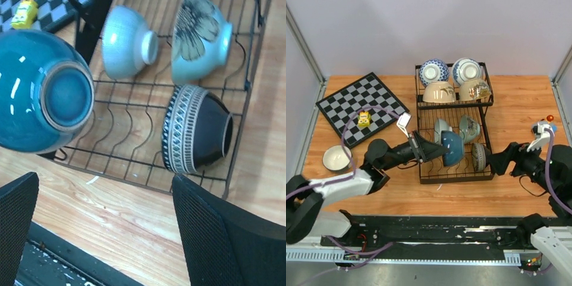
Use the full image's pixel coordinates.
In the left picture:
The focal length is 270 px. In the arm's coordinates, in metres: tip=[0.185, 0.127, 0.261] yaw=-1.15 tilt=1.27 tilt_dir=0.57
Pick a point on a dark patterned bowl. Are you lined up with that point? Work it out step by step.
Dark patterned bowl: pixel (196, 128)
Where the gripper would land if lowered vertically: (190, 220)
Error right in the picture ≈ 0.036 m
Error up in the picture ≈ 0.083 m
Picture right, in the arm's axes = (cos(yaw), sin(yaw)) = (cos(-1.15), sin(-1.15)) = (0.408, -0.913)
Picture up, in the arm's axes = (-sin(yaw), cos(yaw)) = (0.913, 0.408)
Move = error right · picture right + error up · picture up = 0.036 · (0.408, -0.913) + 0.083 · (0.913, 0.408) = (0.090, 0.001) m
New position = tip + move = (0.185, 0.127) + (0.090, 0.001) = (0.275, 0.128) m
Length of the move = √(0.090² + 0.001²) = 0.090 m
Lined up (within 0.02 m)? 0.090 ≥ 0.02, so no
